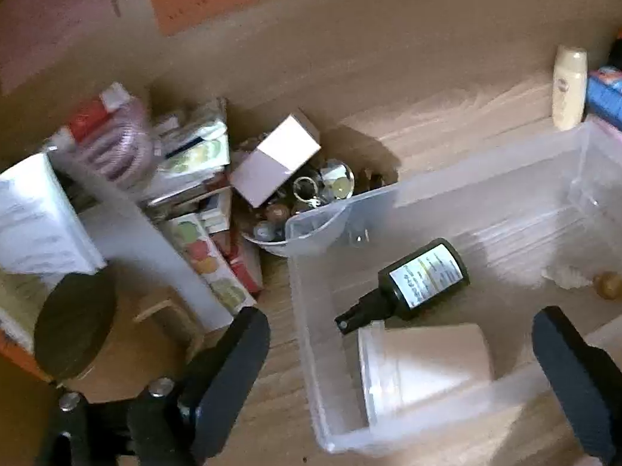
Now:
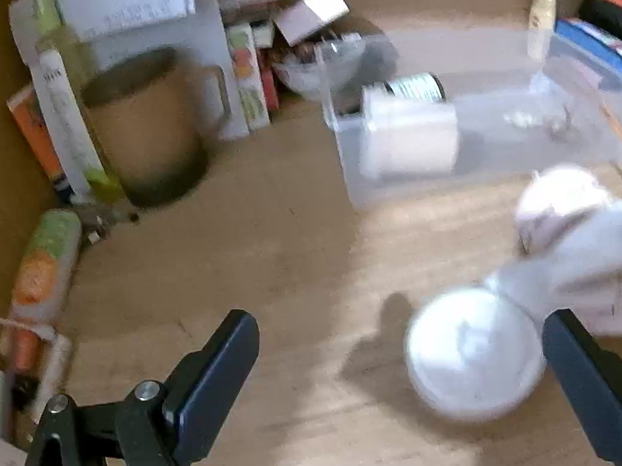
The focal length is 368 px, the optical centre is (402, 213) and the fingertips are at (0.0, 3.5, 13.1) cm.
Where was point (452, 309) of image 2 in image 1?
out of view
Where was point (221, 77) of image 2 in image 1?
[175, 297]
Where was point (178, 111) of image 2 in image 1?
[138, 355]
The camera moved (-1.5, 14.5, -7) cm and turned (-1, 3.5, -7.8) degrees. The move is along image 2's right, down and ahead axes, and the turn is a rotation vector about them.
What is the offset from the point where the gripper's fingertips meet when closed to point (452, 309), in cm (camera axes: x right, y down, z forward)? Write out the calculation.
In image 1: out of view, so can't triangulate
Depth by eye ~ 16.7 cm
Right of the camera = (x - centre x) * depth / focal length = (452 - 402) * 16.7 / 368 = 2.3 cm
Down from the camera = (y - centre y) * depth / focal length = (309 - 213) * 16.7 / 368 = 4.4 cm
From the fingertips = (right, down, depth) - fingertips = (2.3, 4.4, 16.7) - (0.0, 3.5, 13.1) = (2.3, 0.9, 3.6) cm
Between the fingers? no
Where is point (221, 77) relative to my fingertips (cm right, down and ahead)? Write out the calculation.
In image 1: (175, 297)
Lens distortion: too large to triangulate
Depth by eye ~ 26.1 cm
Right of the camera ~ -14.8 cm
Down from the camera ~ -11.1 cm
From the fingertips = (right, down, depth) - fingertips = (-14.8, -11.1, 26.1) - (0.0, 3.5, 13.1) = (-14.8, -14.6, 13.0) cm
Between the fingers? no
